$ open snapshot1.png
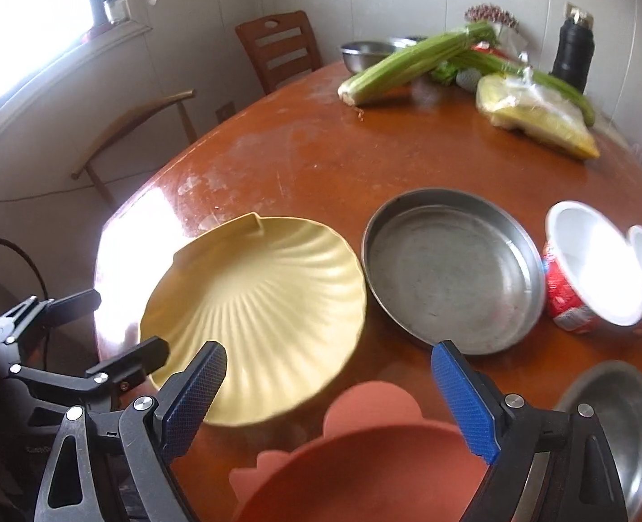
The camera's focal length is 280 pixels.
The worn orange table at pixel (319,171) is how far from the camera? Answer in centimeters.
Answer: 27
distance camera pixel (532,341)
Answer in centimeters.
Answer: 15
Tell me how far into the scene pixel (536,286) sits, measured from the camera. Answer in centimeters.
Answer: 15
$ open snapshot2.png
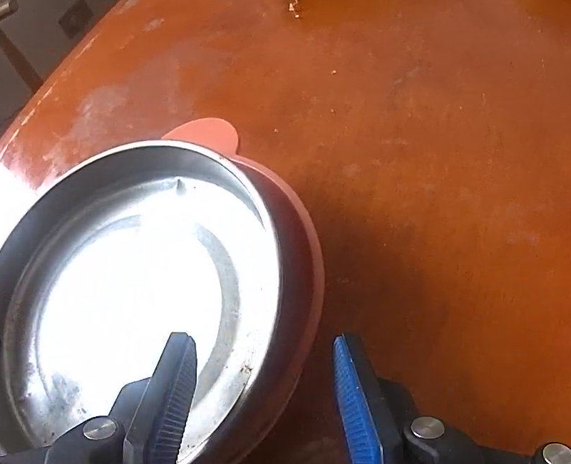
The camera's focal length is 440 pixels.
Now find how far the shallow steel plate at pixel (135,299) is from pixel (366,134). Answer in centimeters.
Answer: 14
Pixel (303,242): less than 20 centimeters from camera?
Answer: Yes.
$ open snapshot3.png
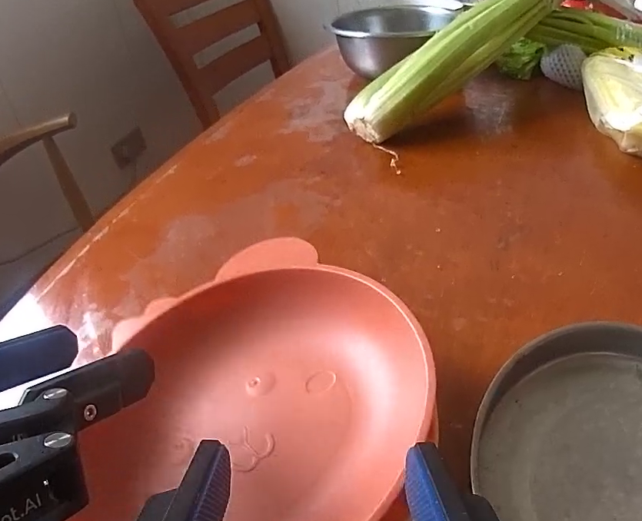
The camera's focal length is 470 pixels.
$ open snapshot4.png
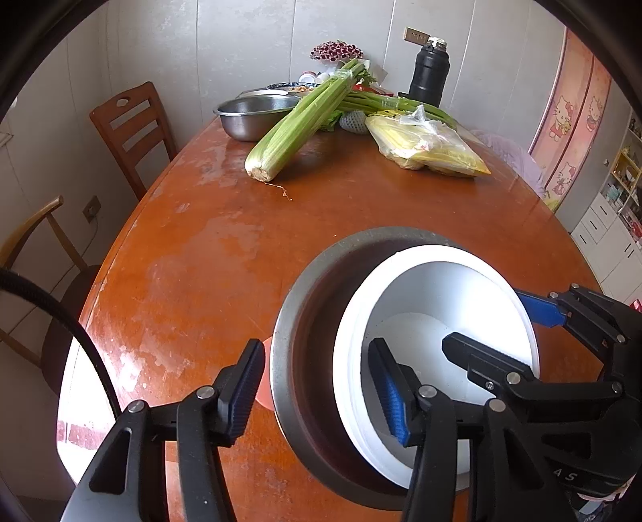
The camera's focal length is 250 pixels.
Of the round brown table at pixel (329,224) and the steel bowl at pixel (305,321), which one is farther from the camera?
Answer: round brown table
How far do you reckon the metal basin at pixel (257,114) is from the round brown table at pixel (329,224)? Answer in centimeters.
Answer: 23
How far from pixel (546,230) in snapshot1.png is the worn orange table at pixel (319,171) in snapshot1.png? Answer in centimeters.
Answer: 24
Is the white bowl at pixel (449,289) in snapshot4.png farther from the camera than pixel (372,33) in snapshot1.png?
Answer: No.
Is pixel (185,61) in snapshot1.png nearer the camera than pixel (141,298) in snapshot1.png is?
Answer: No.
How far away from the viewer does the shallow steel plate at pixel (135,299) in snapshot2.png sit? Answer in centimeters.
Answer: 16
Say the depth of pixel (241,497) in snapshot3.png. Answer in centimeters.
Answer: 15
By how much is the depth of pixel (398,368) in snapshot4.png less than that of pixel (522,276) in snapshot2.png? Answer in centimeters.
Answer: 7
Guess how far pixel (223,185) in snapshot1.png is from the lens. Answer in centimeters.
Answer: 28
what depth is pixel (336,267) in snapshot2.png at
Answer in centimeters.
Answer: 19
